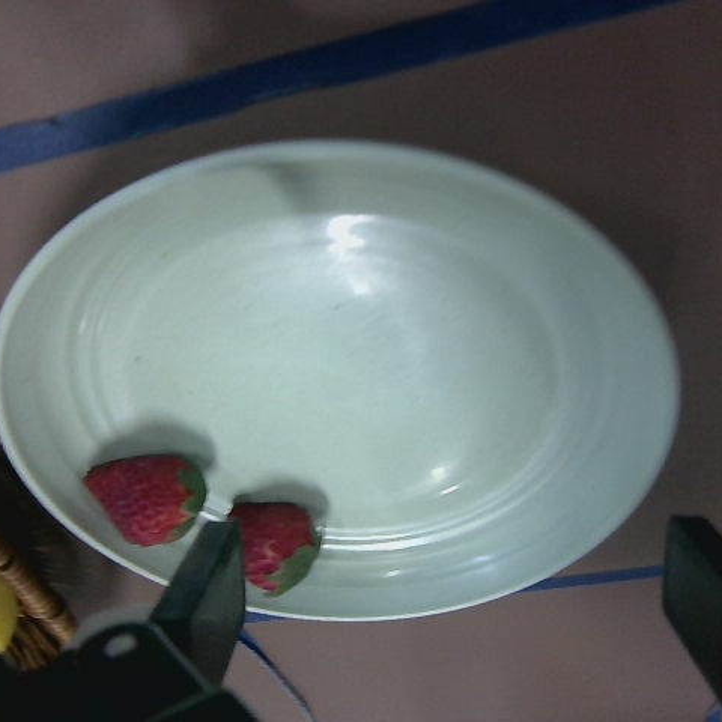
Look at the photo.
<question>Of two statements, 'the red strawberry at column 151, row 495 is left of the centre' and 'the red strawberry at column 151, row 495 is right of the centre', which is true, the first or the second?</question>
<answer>The first</answer>
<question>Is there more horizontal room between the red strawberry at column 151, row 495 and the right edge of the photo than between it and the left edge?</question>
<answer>Yes</answer>
